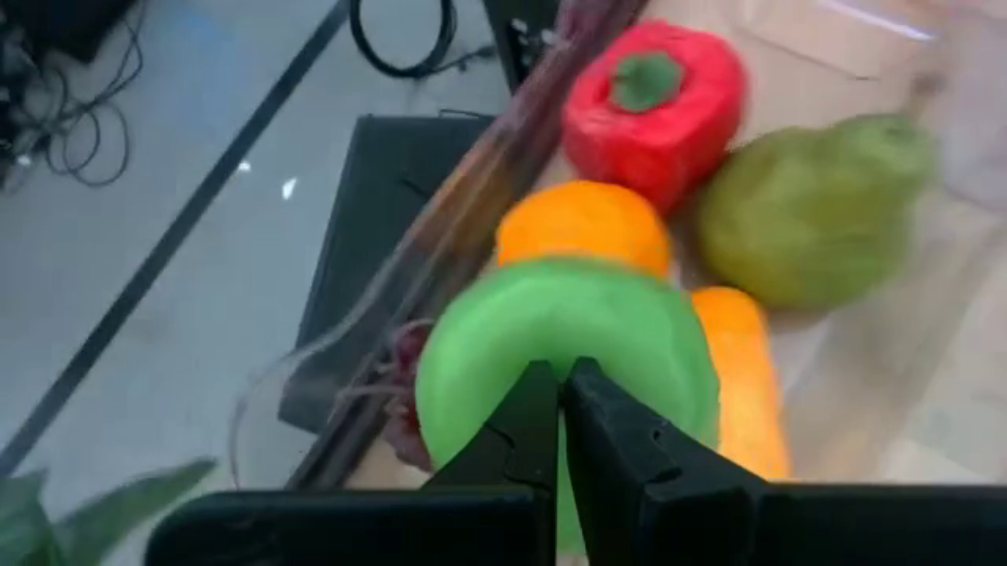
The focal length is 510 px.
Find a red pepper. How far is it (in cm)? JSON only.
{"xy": [653, 102], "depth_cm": 19.5}
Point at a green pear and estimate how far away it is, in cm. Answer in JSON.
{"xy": [811, 205], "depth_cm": 18.3}
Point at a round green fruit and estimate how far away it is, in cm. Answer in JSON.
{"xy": [549, 340], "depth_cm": 11.1}
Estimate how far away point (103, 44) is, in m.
1.68
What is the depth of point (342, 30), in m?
1.49
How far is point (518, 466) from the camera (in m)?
0.06
